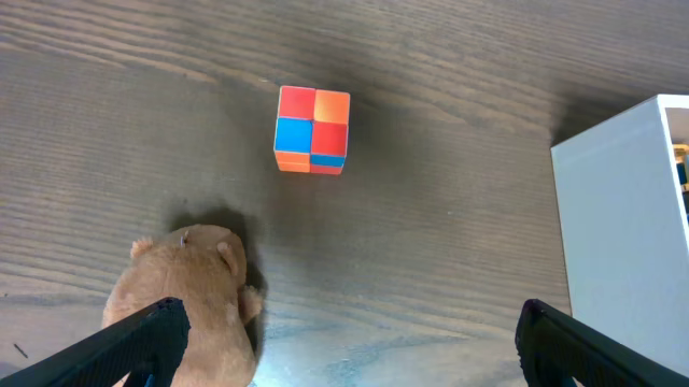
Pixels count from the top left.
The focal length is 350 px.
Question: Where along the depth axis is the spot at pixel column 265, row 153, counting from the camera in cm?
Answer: 28.6

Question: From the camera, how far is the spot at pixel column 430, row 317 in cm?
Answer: 27.5

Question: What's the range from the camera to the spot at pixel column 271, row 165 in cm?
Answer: 28.5

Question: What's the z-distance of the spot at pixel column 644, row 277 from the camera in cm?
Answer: 21.4

